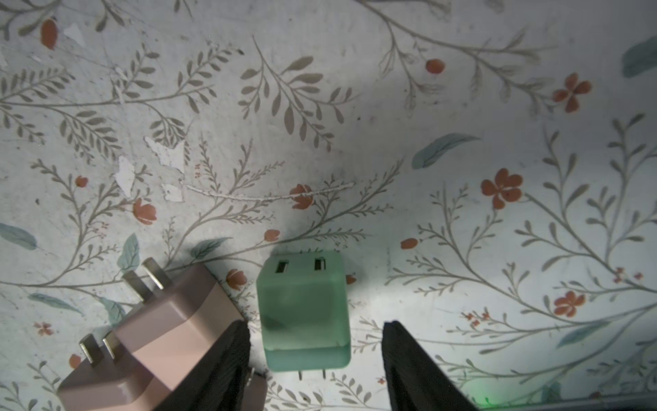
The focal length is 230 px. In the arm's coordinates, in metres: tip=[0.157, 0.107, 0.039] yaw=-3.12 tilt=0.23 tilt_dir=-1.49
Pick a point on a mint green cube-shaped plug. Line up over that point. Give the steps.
Mint green cube-shaped plug: pixel (303, 309)
Spot straight below the gripper: (321, 324)
Offset right in the picture ≈ -0.008 m
Offset up in the picture ≈ 0.006 m
Picture right, in the arm's axes = (cos(yaw), sin(yaw)) = (cos(-3.12), sin(-3.12)) = (-1.000, -0.022)
Picture up, in the arm's axes = (-sin(yaw), cos(yaw)) = (0.022, -1.000)
Move = offset right * picture right + offset up * picture up = -0.008 * (-1.000, -0.022) + 0.006 * (0.022, -1.000) = (0.008, -0.006) m
New position = tip + move = (0.157, 0.107) + (0.008, -0.006) = (0.165, 0.101) m
Distance to move = sqrt(0.008^2 + (-0.006)^2) = 0.010 m
Already lined up (within 0.02 m)? 0.010 < 0.02, so yes
